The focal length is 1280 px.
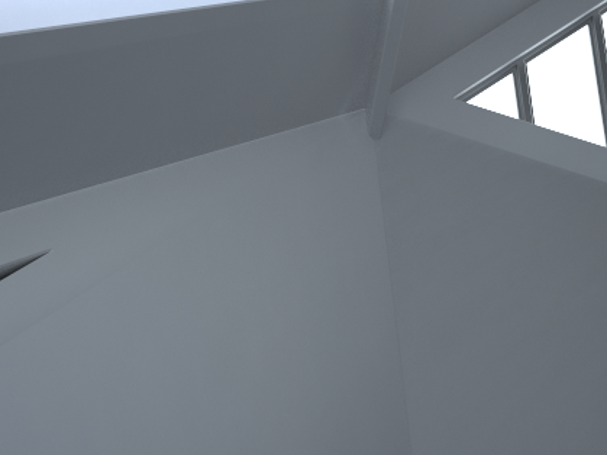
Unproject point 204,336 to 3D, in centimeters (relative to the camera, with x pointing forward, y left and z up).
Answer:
(1360, 104, -116)

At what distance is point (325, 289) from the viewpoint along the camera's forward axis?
51.2 ft

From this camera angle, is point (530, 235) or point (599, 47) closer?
point (530, 235)

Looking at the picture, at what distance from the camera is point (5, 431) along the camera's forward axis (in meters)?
11.2

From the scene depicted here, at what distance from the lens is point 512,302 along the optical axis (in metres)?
17.2

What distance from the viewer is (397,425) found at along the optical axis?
1634 cm

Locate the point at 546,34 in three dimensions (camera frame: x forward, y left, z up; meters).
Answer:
(18.06, -3.42, 2.71)

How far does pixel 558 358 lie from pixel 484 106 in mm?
3768

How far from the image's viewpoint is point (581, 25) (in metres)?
18.8

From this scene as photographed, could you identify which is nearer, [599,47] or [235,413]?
[235,413]

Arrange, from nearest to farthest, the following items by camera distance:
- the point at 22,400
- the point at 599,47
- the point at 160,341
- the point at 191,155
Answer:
the point at 22,400 → the point at 160,341 → the point at 191,155 → the point at 599,47

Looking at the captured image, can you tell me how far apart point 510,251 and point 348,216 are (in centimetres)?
246

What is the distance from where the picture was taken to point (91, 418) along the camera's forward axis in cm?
1204

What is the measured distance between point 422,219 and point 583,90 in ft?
11.4

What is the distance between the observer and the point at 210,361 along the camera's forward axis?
44.6 ft

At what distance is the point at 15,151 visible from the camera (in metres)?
11.6

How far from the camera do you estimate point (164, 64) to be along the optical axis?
1275 cm

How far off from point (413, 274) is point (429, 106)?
2337 millimetres

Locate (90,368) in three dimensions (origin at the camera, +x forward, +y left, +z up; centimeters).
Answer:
(1215, 201, -134)

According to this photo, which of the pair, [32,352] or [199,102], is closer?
[32,352]

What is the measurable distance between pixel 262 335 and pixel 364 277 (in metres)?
2.38

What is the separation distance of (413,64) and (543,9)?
228 centimetres

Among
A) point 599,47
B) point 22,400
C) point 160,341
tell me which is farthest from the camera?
point 599,47
